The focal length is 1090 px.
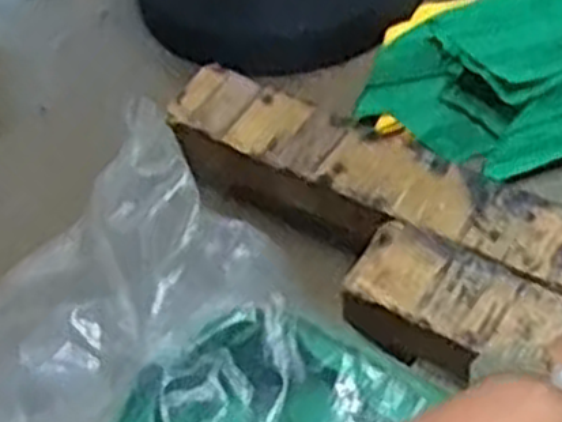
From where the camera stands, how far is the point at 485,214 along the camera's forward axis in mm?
414

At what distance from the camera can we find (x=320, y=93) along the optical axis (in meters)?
0.52

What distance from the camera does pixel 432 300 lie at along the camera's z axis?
15.42 inches

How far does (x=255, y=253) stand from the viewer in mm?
405

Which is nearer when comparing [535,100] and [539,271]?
[539,271]

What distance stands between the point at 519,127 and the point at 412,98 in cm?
5.0

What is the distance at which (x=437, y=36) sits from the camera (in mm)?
498

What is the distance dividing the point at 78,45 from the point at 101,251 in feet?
0.65

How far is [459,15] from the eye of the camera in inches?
19.87

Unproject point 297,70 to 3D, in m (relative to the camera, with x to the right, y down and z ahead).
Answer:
(0.008, -0.069, 0.535)

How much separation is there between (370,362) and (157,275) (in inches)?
3.12

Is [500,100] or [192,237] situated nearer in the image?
[192,237]

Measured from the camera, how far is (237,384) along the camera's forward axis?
348 millimetres

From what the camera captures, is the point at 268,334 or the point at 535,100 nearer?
the point at 268,334

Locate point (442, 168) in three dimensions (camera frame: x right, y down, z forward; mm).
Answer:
(65, -17, 434)

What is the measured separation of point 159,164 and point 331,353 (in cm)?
9.0

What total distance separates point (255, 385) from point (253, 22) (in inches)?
9.62

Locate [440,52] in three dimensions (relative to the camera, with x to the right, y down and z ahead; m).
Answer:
(0.073, -0.073, 0.496)

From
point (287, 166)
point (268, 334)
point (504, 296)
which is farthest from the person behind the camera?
point (287, 166)

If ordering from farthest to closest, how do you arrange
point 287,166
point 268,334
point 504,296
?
point 287,166 → point 504,296 → point 268,334

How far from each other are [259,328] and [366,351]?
3.7 centimetres

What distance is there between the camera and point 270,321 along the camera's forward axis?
354 mm

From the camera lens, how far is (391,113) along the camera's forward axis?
0.50m
